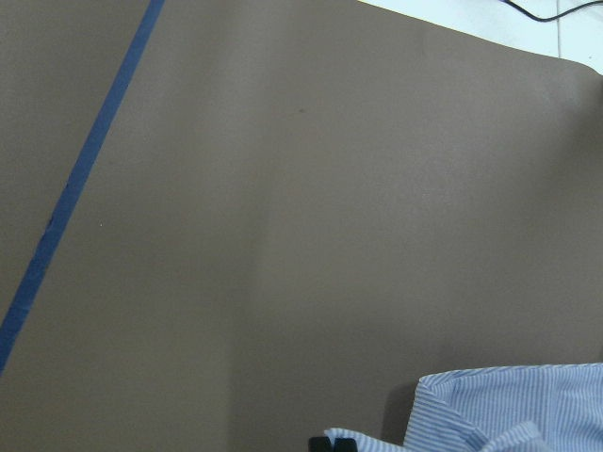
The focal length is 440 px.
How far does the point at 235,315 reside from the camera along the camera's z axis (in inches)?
9.87

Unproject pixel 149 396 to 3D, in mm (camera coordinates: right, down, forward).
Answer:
(-80, 88, 229)

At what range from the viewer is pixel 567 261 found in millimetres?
301

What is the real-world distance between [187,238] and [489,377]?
19.8 cm

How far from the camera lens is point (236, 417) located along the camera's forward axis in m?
0.232

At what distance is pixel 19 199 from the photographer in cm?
24.9

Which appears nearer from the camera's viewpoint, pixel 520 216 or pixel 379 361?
pixel 379 361

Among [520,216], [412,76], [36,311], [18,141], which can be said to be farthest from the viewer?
[412,76]

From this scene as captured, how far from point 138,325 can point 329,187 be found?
143 mm

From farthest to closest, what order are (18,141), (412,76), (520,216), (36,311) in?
1. (412,76)
2. (520,216)
3. (18,141)
4. (36,311)

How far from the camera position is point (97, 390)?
22.6 cm

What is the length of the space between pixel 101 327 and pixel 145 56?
0.182 m

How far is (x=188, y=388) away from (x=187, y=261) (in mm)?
70

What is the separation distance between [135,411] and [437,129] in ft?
0.875

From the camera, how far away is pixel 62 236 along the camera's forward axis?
0.818 feet

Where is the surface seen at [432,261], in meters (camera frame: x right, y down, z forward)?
(0.085, 0.021, 0.284)

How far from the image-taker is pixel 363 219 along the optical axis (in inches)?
11.24

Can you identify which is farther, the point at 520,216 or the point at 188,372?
the point at 520,216

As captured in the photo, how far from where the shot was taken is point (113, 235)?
25.4 centimetres

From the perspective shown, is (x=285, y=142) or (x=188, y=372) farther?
(x=285, y=142)

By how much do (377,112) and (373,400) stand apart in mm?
195

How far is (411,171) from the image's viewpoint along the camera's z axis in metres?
0.304

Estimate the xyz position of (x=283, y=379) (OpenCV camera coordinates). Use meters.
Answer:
(-0.010, 0.084, 0.243)
